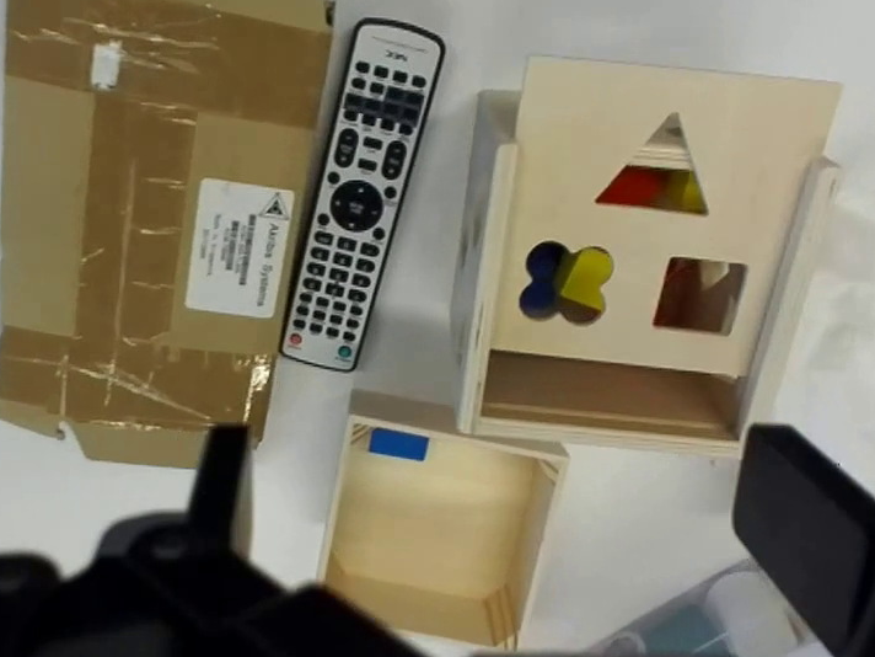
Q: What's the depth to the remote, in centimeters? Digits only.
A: 47.3
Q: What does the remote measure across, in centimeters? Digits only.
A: 4.7
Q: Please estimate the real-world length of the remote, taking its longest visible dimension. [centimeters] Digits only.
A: 20.1
